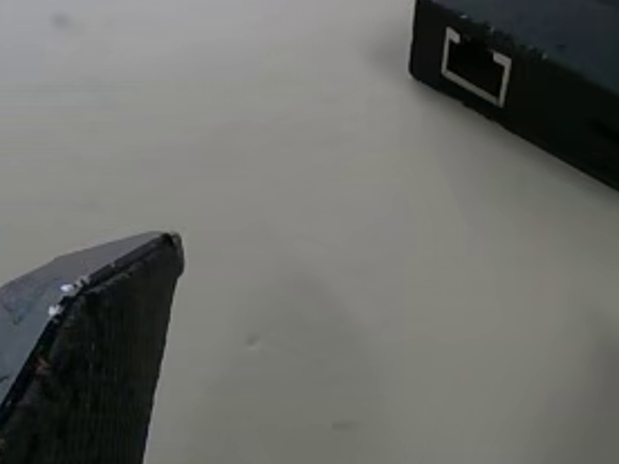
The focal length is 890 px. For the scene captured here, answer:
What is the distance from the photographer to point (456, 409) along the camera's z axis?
12.0 centimetres

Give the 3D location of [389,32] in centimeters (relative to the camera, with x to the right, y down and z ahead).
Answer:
(1.7, -4.2, 18.3)

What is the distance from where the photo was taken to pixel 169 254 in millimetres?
99

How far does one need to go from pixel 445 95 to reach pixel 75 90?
6.9 cm

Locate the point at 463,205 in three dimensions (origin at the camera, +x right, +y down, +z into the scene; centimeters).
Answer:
(2.6, -0.5, 15.1)

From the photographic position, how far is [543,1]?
0.159 meters

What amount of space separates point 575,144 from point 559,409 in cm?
5.4

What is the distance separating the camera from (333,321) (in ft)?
0.423

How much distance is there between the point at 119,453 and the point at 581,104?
99 millimetres

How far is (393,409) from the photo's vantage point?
120 millimetres

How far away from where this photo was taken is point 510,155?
0.160 meters

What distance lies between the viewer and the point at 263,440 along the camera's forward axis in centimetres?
11.3

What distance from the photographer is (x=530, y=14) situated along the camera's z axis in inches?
6.12

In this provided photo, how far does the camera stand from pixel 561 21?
0.155m

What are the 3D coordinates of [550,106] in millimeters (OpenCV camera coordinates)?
(43, -22, 153)
